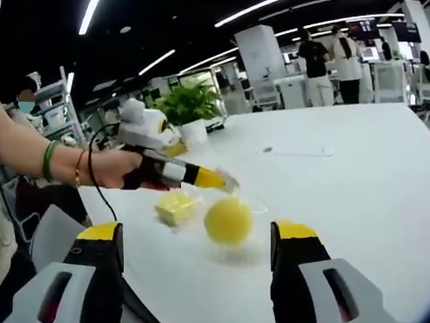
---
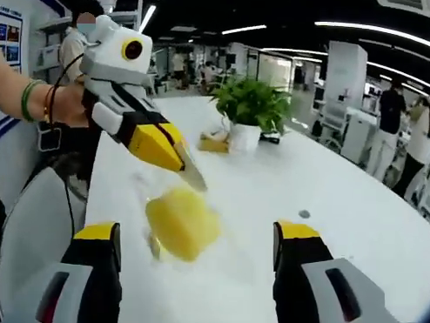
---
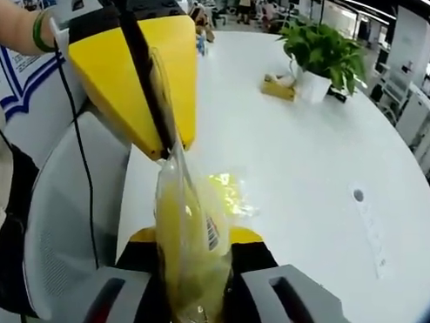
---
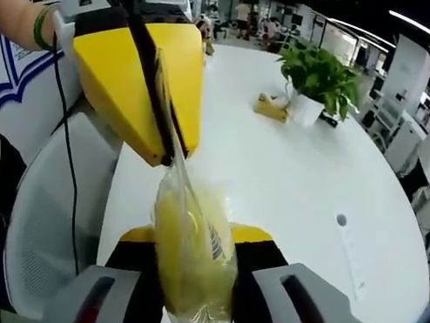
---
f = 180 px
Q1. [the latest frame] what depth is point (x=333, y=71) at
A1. Approximately 48.3 centimeters.

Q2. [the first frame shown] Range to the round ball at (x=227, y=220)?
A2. Approximately 28.7 centimeters.

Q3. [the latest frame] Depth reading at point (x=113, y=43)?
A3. Approximately 4.1 centimeters.

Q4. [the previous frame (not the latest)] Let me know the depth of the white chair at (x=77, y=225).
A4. Approximately 27.5 centimeters.

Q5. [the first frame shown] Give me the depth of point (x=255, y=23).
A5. Approximately 450.2 centimeters.

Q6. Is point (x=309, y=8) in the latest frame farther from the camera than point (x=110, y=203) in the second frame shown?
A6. Yes.

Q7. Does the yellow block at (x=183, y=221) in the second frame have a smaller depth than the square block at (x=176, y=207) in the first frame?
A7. Yes.

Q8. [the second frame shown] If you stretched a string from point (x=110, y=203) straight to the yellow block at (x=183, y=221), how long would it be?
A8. Approximately 43.1 centimeters.

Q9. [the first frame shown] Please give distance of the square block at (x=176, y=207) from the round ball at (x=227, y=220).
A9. Approximately 17.9 centimeters.

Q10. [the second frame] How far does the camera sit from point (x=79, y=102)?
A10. Approximately 16.2 centimeters.

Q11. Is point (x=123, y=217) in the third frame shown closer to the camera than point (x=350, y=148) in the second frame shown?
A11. Yes.

